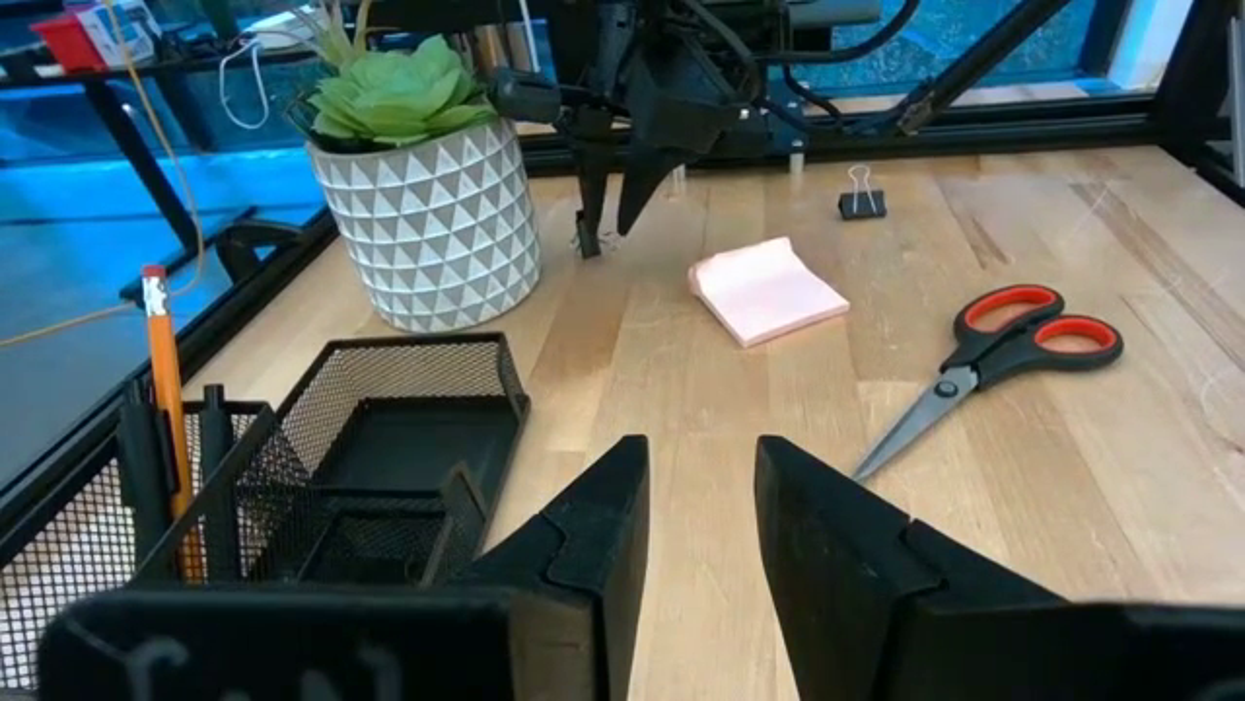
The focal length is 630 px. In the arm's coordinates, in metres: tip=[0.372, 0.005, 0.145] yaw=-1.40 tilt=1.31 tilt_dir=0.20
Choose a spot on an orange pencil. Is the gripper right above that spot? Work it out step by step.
Orange pencil: at (164, 355)
Where the gripper would land: below the picture
Gap right in the picture ≈ -0.181 m
Gap up in the picture ≈ 0.103 m
Picture right, in the arm's axes = (cos(yaw), sin(yaw)) = (cos(-1.40), sin(-1.40)) = (0.170, -0.985)
Picture up, in the arm's axes = (-sin(yaw), cos(yaw)) = (0.985, 0.170)
Move = gap right × picture right + gap up × picture up = -0.181 × (0.170, -0.985) + 0.103 × (0.985, 0.170) = (0.071, 0.196) m
New position = tip + move = (0.372, 0.005) + (0.071, 0.196) = (0.443, 0.201) m
Distance to move = √(0.071² + 0.196²) = 0.208 m
Lined up (within 0.02 m)? 0.208 ≥ 0.02, so no
